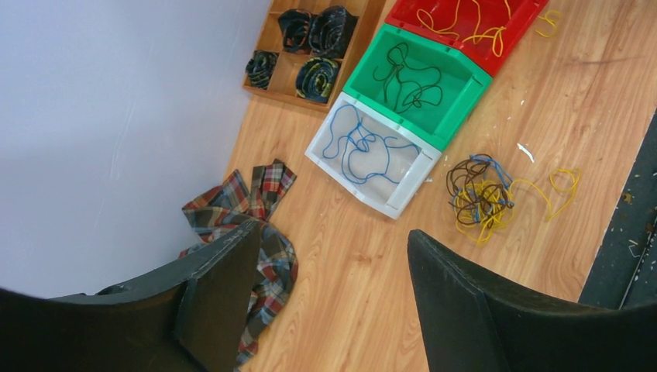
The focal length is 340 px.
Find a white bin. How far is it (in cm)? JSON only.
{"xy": [354, 163], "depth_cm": 59.0}
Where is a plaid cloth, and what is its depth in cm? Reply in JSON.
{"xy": [228, 205], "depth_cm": 74.7}
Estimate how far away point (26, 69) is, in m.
0.480
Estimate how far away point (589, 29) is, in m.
0.428
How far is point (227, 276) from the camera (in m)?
0.107
